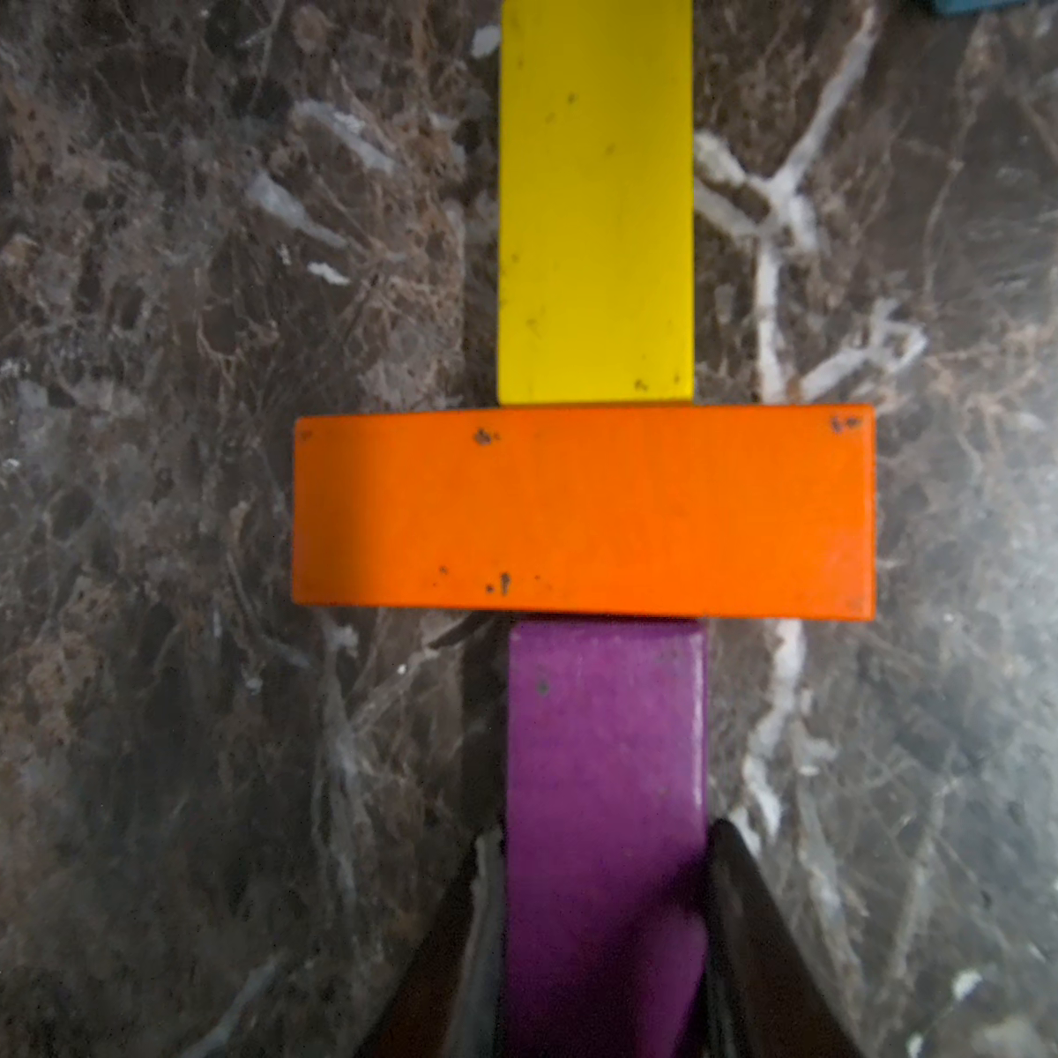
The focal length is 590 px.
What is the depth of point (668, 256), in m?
0.09
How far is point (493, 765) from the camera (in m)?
0.10
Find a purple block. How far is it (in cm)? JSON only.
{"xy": [607, 724], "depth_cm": 8.7}
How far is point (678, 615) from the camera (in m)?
0.09
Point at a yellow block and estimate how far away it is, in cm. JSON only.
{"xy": [595, 201], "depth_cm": 8.9}
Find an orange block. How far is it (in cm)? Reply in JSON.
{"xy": [584, 512], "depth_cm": 8.8}
